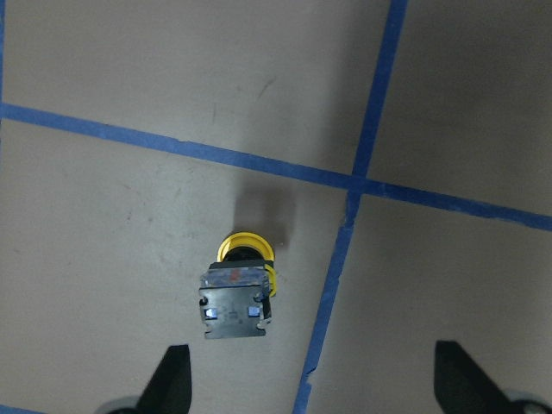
**Please tell me the depth of pixel (197,119) as seen from the camera. Report lengths in mm. Reply in plain English.**
I'd estimate 256 millimeters.

**How far back from the lens is pixel (147,290), in mm? Reply in plain English.**
Pixel (147,290) sits about 287 millimeters away.

**Say the depth of pixel (264,380). Report lengths in mm. Reply in plain English.**
Depth: 305 millimeters.

**Depth to pixel (87,68), please. Report lengths in mm. Reply in plain English.**
About 249 millimeters from the camera.

**For the log: distance between pixel (212,15) and pixel (239,244), in mm? Reply in plain English.**
It's about 143 millimeters.

**What's the z-distance of pixel (212,15) from the camera, in mm? Reply in plain English.**
The camera is 240 millimeters from pixel (212,15).

**Looking at this photo, what's the depth of pixel (239,244), in mm? Reply in plain English.**
It's 265 millimeters away.

